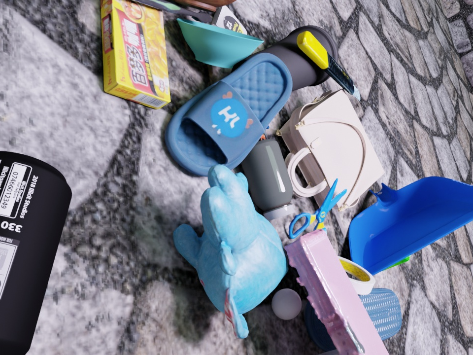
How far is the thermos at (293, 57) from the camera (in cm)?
74.3
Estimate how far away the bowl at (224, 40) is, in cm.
62.6
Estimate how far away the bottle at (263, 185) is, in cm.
63.7
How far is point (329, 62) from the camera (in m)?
0.738
